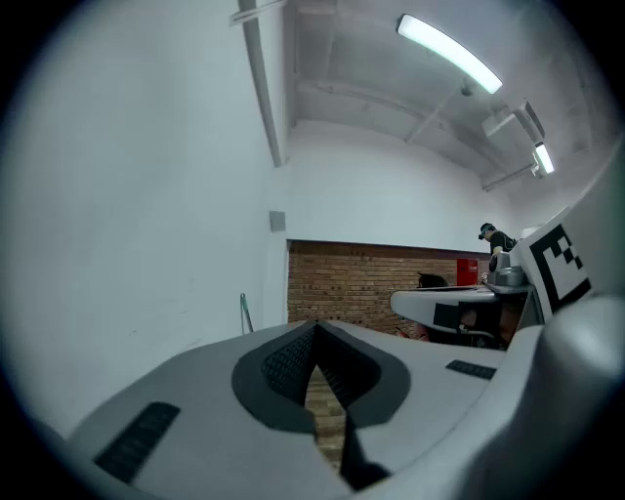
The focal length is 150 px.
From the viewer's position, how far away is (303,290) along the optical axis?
156.3 cm

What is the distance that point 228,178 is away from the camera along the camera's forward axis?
53.3cm

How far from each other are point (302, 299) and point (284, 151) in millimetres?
1581

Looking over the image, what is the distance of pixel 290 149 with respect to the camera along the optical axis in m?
1.492

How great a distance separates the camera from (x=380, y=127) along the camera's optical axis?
1594mm

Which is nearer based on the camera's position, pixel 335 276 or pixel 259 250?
pixel 259 250

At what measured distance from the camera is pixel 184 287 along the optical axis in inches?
13.08

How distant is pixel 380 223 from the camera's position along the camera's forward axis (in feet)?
5.012

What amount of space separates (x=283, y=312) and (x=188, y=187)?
4.452ft

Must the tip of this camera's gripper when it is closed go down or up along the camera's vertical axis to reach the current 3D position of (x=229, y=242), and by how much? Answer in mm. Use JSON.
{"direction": "up", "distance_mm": 76}

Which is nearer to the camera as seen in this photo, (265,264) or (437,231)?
(265,264)

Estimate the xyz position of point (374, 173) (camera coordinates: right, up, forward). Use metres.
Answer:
(0.732, 0.888, 1.571)

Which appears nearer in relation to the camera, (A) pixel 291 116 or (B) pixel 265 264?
(B) pixel 265 264

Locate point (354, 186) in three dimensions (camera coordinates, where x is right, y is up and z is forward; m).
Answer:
(0.453, 0.685, 1.529)

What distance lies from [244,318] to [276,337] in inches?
34.41

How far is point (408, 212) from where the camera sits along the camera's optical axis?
5.165ft

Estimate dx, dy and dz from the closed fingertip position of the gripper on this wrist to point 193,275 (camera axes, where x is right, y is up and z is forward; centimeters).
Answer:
(-37.4, -3.3, 26.7)

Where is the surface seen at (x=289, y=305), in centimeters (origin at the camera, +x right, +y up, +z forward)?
(-25.6, -62.9, 153.7)

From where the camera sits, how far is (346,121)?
1.578 metres

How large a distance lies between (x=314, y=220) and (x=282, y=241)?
38.5 cm

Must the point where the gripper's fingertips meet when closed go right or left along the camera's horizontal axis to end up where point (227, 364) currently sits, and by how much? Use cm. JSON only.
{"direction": "left", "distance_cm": 4.4}

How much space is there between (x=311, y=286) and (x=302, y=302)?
0.198 m

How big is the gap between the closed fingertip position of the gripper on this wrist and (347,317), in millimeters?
1676

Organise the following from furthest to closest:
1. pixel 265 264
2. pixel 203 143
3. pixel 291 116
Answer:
pixel 291 116, pixel 265 264, pixel 203 143

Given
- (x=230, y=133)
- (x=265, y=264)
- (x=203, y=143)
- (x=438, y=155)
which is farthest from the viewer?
(x=438, y=155)

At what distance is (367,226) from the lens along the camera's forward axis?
1512 millimetres

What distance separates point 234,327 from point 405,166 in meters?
2.445
